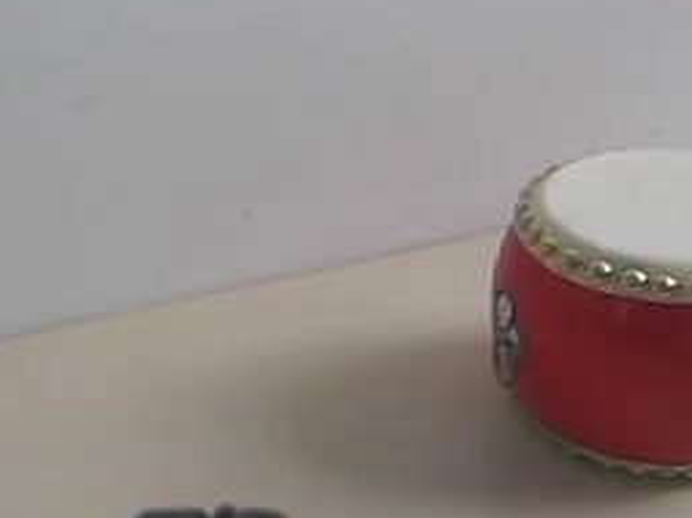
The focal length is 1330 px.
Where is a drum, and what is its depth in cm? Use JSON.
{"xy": [658, 277], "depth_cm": 53.3}
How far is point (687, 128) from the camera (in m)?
0.783
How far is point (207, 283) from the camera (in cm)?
73.5
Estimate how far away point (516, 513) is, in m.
0.566
